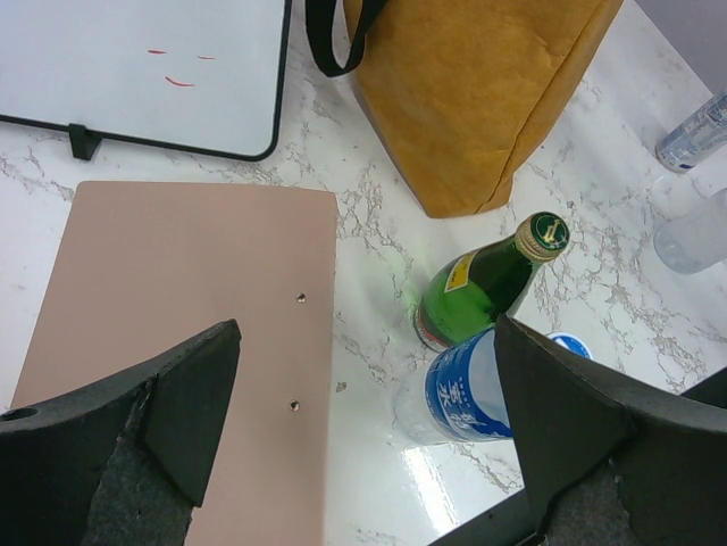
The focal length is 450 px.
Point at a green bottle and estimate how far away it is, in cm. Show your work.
Location: (483, 284)
Edges: (475, 250), (510, 311)
Size in pixels = √((510 - 475)² + (311 - 250)²) = 70 px
Actual size ≈ 4.8 cm
Distance from the camera = focal length × actual size / size in pixels = 450 × 4.8 / 70 = 30.9 cm
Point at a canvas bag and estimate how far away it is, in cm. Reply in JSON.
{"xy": [466, 82], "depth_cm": 34.5}
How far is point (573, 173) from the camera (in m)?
0.534
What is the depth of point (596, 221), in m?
0.512
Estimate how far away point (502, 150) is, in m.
0.386
